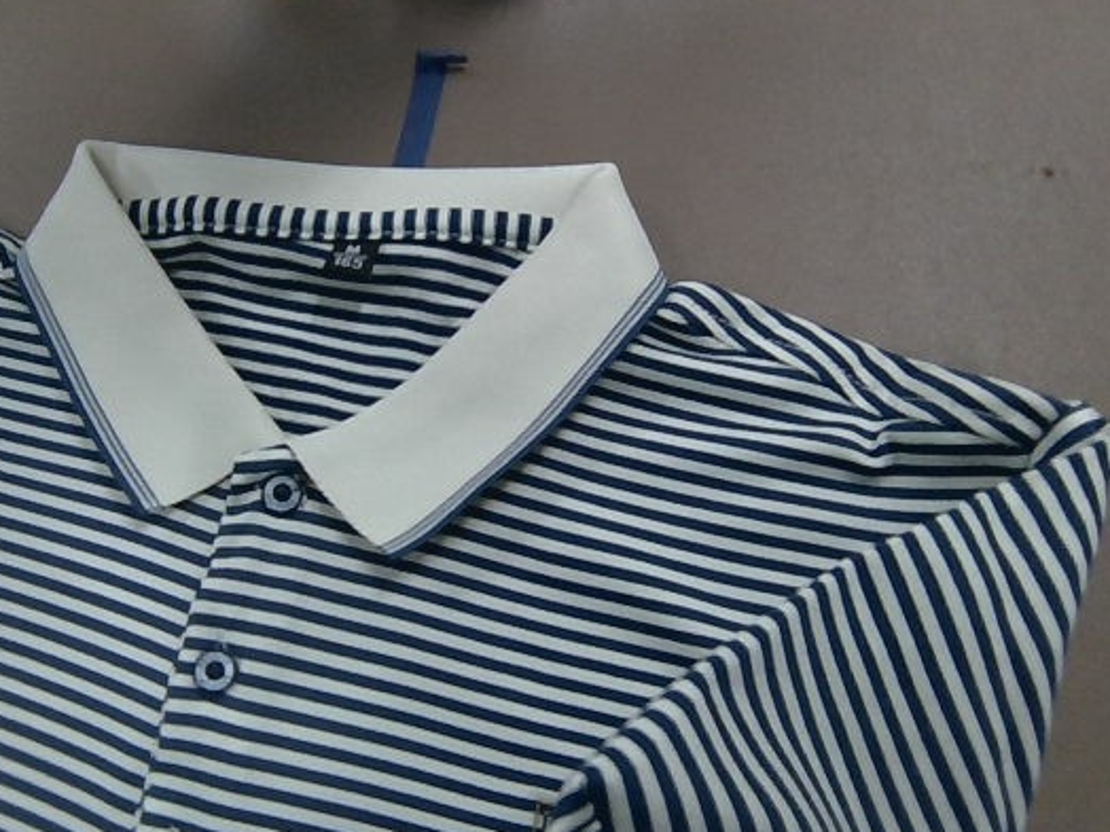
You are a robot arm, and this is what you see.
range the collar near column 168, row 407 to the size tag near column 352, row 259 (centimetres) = 6.7
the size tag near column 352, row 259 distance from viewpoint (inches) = 11.1
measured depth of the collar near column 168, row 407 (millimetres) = 279
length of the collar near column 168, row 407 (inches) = 6.3
